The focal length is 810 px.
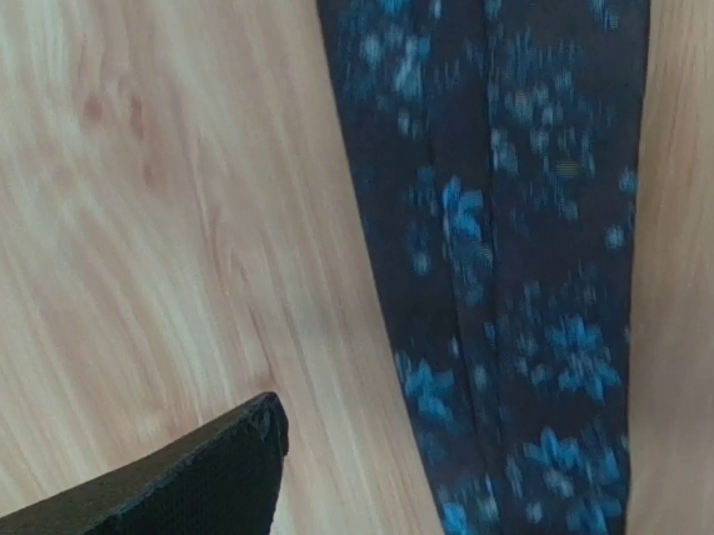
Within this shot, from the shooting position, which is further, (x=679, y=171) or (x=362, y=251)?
(x=362, y=251)

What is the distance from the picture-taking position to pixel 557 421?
18.6 cm

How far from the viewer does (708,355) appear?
0.177 m

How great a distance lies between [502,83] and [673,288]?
6.0 cm

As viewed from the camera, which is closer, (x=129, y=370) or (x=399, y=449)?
(x=399, y=449)

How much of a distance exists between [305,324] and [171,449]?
9.6 centimetres

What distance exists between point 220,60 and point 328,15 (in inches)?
1.20

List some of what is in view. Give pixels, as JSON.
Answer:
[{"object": "tie", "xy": [494, 216]}]

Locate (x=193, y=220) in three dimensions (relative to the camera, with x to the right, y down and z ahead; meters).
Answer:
(-0.038, -0.011, 0.212)

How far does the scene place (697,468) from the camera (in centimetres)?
19.0

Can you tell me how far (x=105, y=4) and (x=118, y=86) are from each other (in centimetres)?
1.8

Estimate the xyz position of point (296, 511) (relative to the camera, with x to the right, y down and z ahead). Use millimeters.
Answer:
(-17, 72, 242)

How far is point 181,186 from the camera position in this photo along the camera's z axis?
8.23 inches

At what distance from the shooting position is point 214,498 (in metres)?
0.118

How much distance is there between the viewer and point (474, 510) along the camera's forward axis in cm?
20.7

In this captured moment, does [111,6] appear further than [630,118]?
Yes

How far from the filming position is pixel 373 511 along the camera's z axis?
0.761 feet

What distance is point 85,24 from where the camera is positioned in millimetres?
200
